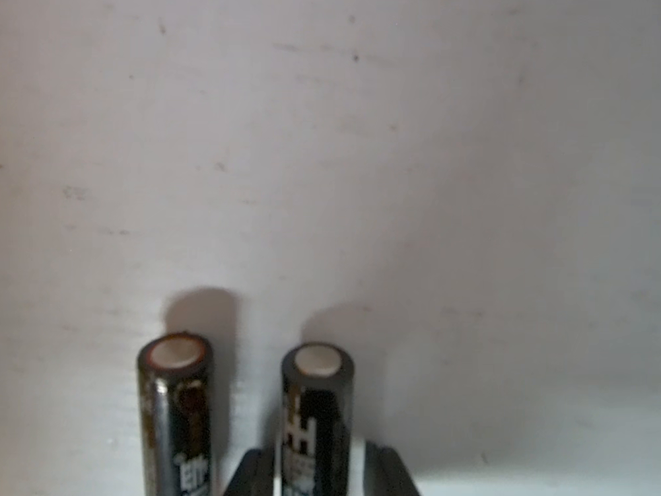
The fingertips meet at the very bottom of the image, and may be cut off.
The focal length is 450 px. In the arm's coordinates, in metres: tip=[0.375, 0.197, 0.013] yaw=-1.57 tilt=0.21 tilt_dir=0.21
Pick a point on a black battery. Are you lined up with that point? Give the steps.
Black battery: at (314, 443)
Where the gripper would land: (314, 473)
Gap right in the picture ≈ 0.001 m
Gap up in the picture ≈ 0.017 m
Picture right, in the arm's axes = (cos(yaw), sin(yaw)) = (cos(-1.57), sin(-1.57)) = (0.001, -1.000)
Picture up, in the arm's axes = (-sin(yaw), cos(yaw)) = (1.000, 0.001)
Move = gap right · picture right + gap up · picture up = 0.001 · (0.001, -1.000) + 0.017 · (1.000, 0.001) = (0.017, -0.001) m
Target = tip + move = (0.375, 0.197) + (0.017, -0.001) = (0.392, 0.196) m
Length of the move = √(0.017² + (-0.001)²) = 0.017 m
Lined up (within 0.02 m)? 0.017 < 0.02, so yes
